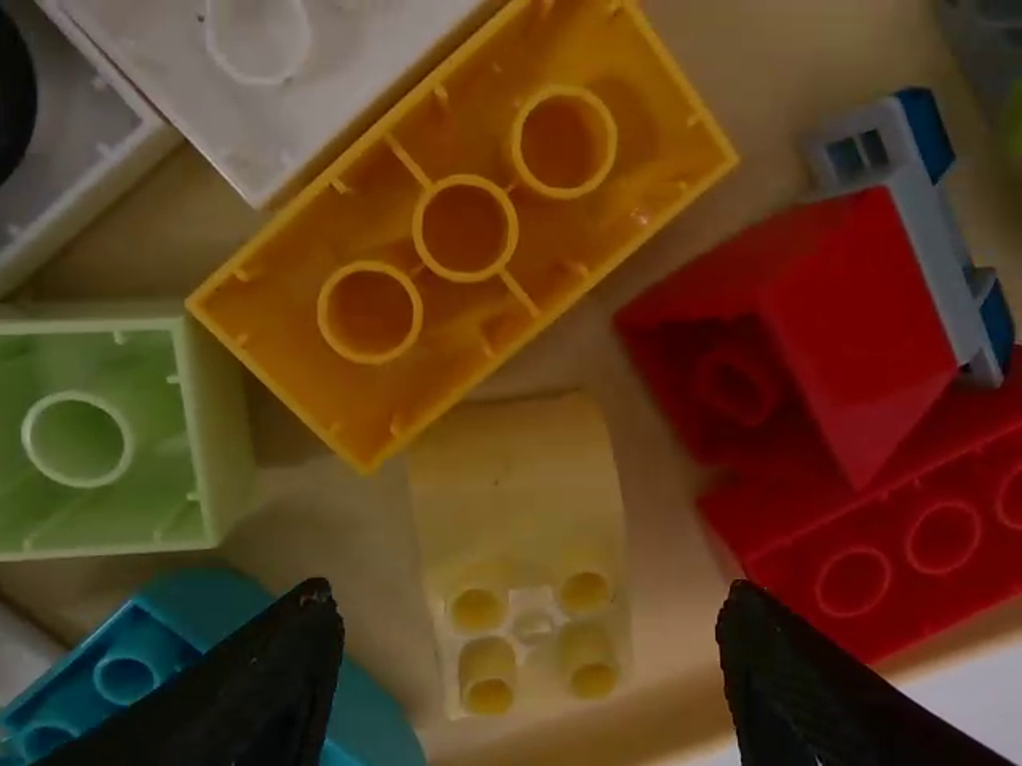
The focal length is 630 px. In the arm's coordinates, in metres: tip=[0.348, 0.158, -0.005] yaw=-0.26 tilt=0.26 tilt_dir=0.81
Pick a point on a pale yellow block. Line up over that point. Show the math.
Pale yellow block: pixel (519, 544)
Spot straight below the gripper: (525, 605)
Offset right in the picture ≈ -0.001 m
Offset up in the picture ≈ 0.010 m
Picture right, in the arm's axes = (cos(yaw), sin(yaw)) = (cos(-0.26), sin(-0.26)) = (0.966, -0.257)
Picture up, in the arm's axes = (-sin(yaw), cos(yaw)) = (0.257, 0.966)
Move = offset right × picture right + offset up × picture up = -0.001 × (0.966, -0.257) + 0.010 × (0.257, 0.966) = (0.002, 0.010) m
New position = tip + move = (0.348, 0.158) + (0.002, 0.010) = (0.350, 0.168) m
Length of the move = √(0.002² + 0.010²) = 0.010 m
Lined up before moving (within 0.02 m)? 0.010 < 0.02, so yes
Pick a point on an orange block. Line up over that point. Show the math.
Orange block: pixel (465, 229)
Spot straight below the gripper: (525, 605)
Offset right in the picture ≈ -0.008 m
Offset up in the picture ≈ 0.057 m
Picture right, in the arm's axes = (cos(yaw), sin(yaw)) = (cos(-0.26), sin(-0.26)) = (0.966, -0.257)
Picture up, in the arm's axes = (-sin(yaw), cos(yaw)) = (0.257, 0.966)
Move = offset right × picture right + offset up × picture up = -0.008 × (0.966, -0.257) + 0.057 × (0.257, 0.966) = (0.007, 0.057) m
New position = tip + move = (0.348, 0.158) + (0.007, 0.057) = (0.355, 0.215) m
Length of the move = √(0.007² + 0.057²) = 0.057 m
Lined up before moving (within 0.02 m)? 0.057 ≥ 0.02, so no
